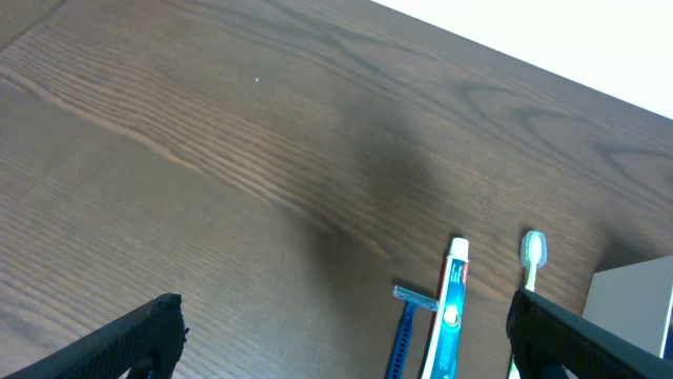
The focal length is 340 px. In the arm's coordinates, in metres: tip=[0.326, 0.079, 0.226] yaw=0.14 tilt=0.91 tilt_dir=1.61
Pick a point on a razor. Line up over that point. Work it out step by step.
Razor: pixel (405, 336)
Going straight down, the gripper lands at: (304, 339)
Gap right in the picture: about 0.091 m
Gap up in the picture: about 0.003 m
Picture right, in the arm's axes = (cos(yaw), sin(yaw)) = (cos(0.14), sin(0.14)) = (0.990, 0.140)
Picture up, in the arm's axes = (-sin(yaw), cos(yaw)) = (-0.140, 0.990)
Move = gap right * picture right + gap up * picture up = 0.091 * (0.990, 0.140) + 0.003 * (-0.140, 0.990) = (0.090, 0.016) m
Goal = tip + move = (0.326, 0.079) + (0.090, 0.016) = (0.416, 0.095) m
Distance to move = sqrt(0.090^2 + 0.016^2) = 0.091 m
Already lined up (within 0.02 m)? 0.091 >= 0.02, so no
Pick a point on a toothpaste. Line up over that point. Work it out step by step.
Toothpaste: pixel (452, 308)
Going straight down, the gripper lands at: (304, 339)
Gap right in the picture: about 0.134 m
Gap up in the picture: about 0.027 m
Picture right, in the arm's axes = (cos(yaw), sin(yaw)) = (cos(0.14), sin(0.14)) = (0.990, 0.140)
Picture up, in the arm's axes = (-sin(yaw), cos(yaw)) = (-0.140, 0.990)
Move = gap right * picture right + gap up * picture up = 0.134 * (0.990, 0.140) + 0.027 * (-0.140, 0.990) = (0.129, 0.045) m
Goal = tip + move = (0.326, 0.079) + (0.129, 0.045) = (0.455, 0.124) m
Distance to move = sqrt(0.129^2 + 0.045^2) = 0.137 m
Already lined up (within 0.02 m)? 0.137 >= 0.02, so no
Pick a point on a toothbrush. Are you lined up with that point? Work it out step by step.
Toothbrush: pixel (533, 258)
Going straight down, the gripper lands at: (304, 339)
Gap right in the picture: about 0.225 m
Gap up in the picture: about 0.076 m
Picture right, in the arm's axes = (cos(yaw), sin(yaw)) = (cos(0.14), sin(0.14)) = (0.990, 0.140)
Picture up, in the arm's axes = (-sin(yaw), cos(yaw)) = (-0.140, 0.990)
Move = gap right * picture right + gap up * picture up = 0.225 * (0.990, 0.140) + 0.076 * (-0.140, 0.990) = (0.212, 0.107) m
Goal = tip + move = (0.326, 0.079) + (0.212, 0.107) = (0.538, 0.186) m
Distance to move = sqrt(0.212^2 + 0.107^2) = 0.237 m
Lined up (within 0.02 m)? 0.237 >= 0.02, so no
